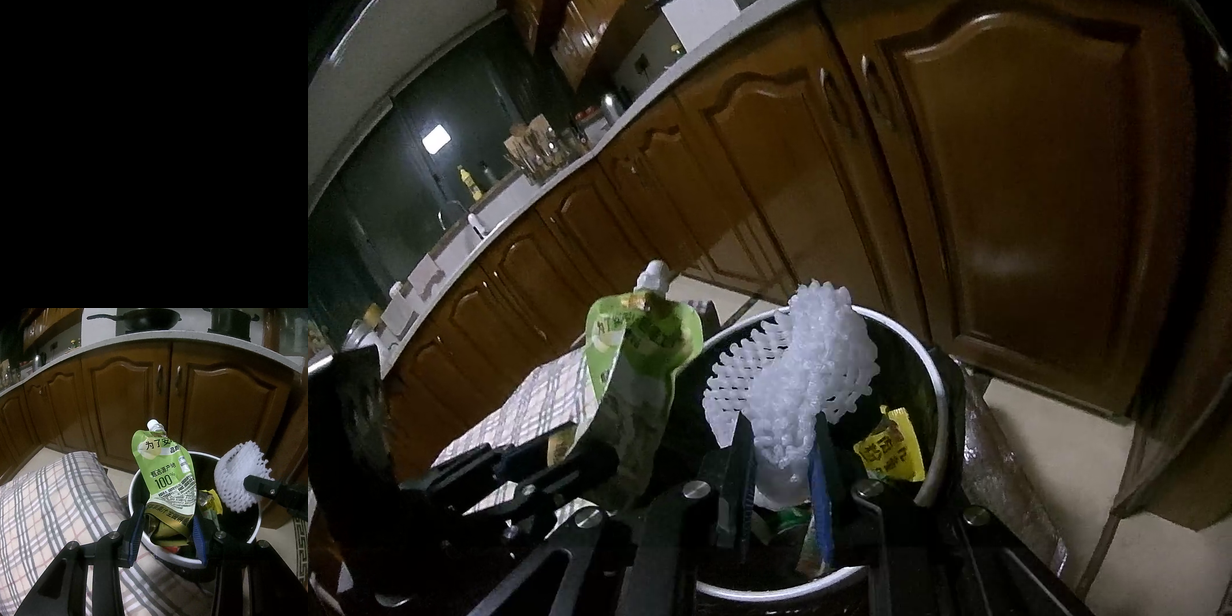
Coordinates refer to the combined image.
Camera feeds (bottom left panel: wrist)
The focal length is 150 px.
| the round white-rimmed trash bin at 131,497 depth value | 18 centimeters |
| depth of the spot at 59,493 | 20 centimeters |
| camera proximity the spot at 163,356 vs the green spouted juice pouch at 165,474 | the green spouted juice pouch at 165,474 |
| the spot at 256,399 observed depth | 40 centimeters |
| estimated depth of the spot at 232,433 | 52 centimeters |
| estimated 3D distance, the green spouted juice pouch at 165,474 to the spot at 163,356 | 48 centimeters |
